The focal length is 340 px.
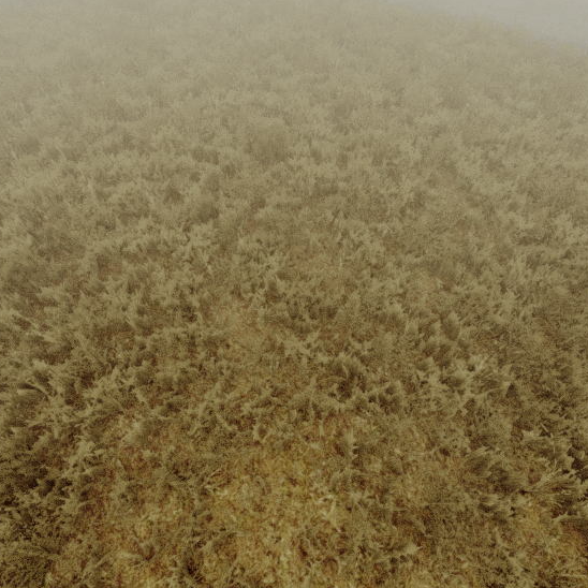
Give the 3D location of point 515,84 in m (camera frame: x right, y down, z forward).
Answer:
(5.02, -4.77, 8.16)

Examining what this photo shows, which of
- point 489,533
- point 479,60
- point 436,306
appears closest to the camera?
point 489,533

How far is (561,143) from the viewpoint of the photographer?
6.85 metres

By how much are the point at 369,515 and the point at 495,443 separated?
1493mm

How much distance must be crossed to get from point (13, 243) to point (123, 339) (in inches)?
91.7

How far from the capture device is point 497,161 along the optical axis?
650cm

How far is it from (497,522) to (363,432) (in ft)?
4.66

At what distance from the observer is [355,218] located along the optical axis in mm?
5341

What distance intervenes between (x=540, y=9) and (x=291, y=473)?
1653 cm

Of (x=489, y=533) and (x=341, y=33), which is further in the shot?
(x=341, y=33)

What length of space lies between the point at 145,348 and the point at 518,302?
483cm

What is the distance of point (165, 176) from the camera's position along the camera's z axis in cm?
597

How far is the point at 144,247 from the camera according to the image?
503 centimetres

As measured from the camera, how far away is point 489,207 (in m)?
5.84

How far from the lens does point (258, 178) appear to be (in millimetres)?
5654

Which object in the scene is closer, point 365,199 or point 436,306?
point 436,306

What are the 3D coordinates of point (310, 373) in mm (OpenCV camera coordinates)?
(191, 973, 4180)

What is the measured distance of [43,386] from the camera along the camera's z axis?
3.74m

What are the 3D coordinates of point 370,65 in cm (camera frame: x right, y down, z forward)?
(190, -573, 882)

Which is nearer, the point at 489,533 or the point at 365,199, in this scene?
the point at 489,533

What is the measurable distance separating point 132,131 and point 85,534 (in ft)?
20.6

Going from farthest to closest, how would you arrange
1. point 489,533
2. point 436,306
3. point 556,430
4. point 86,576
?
1. point 436,306
2. point 556,430
3. point 489,533
4. point 86,576

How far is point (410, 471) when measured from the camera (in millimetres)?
3603
